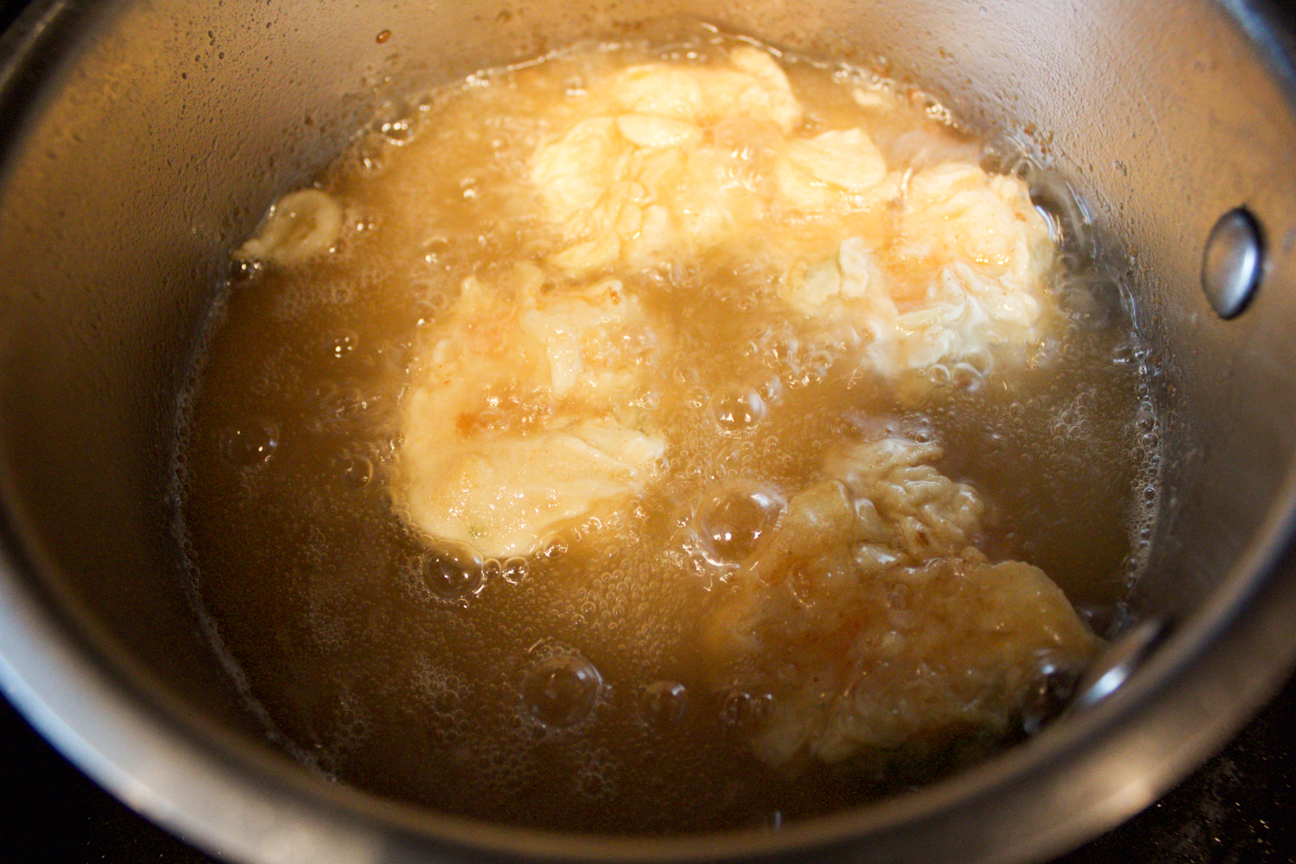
Input: Estimate depth: the floating food chunk near [881, 615]. Report lengths in centimetres. Use a full sentence.
Output: The floating food chunk near [881, 615] has a depth from the camera of 18.2 centimeters.
Input: Compute the depth of the metal pot handle rivet near [1233, 262] in camera coordinates. Report lengths in centimetres. Use a full sentence.
Output: The camera is separated from the metal pot handle rivet near [1233, 262] by 19.4 centimeters.
Input: What depth would a depth sensor at the camera report for the point at [951, 184] in centimetres? Use a full sentence.
Output: Relative to the camera, the point at [951, 184] sits at a depth of 22.6 centimeters.
Input: I want to know how far the point at [1194, 19] is from the camera. Report lengths in centimetres. Use a full sentence.
Output: In camera coordinates, the point at [1194, 19] has a depth of 19.6 centimeters.
Input: how far away is the point at [772, 304] from the camera in this shot
Report lengths in centimetres. Use a full sentence.
Output: From the lens, the point at [772, 304] is about 21.9 centimeters away.
Input: What is the distance between the camera and the point at [193, 577] in centimetres? Use a full sentence.
Output: Relative to the camera, the point at [193, 577] sits at a depth of 19.8 centimeters.
